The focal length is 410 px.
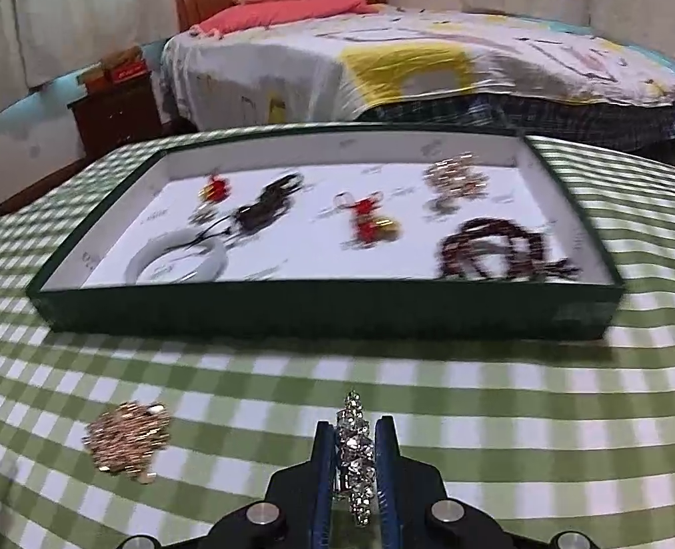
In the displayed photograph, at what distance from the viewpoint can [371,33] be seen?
704 millimetres

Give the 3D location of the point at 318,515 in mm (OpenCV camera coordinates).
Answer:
(-4, 50, 75)

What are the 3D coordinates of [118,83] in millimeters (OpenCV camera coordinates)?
(-1115, -1016, 1720)

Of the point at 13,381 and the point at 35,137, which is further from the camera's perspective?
the point at 35,137

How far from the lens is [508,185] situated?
11.78 inches

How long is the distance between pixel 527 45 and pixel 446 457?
0.944 metres

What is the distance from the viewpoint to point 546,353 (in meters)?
0.170

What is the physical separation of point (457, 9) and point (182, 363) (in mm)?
2458

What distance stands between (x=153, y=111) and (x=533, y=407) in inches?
88.43

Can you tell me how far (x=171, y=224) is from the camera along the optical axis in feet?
0.987

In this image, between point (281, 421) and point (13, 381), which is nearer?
point (281, 421)

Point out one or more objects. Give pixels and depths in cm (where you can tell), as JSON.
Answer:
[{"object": "dark green tray", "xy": [324, 311], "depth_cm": 17.9}, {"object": "white bangle", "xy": [181, 260]}, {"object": "rose-gold bracelet", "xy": [126, 436]}]

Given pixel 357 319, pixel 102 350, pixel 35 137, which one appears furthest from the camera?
pixel 35 137

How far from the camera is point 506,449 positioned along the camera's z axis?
0.136 metres

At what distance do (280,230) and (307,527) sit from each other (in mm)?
217

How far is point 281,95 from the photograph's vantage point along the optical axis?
67.1 cm

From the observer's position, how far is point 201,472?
14.1cm

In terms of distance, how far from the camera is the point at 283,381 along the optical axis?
174 mm
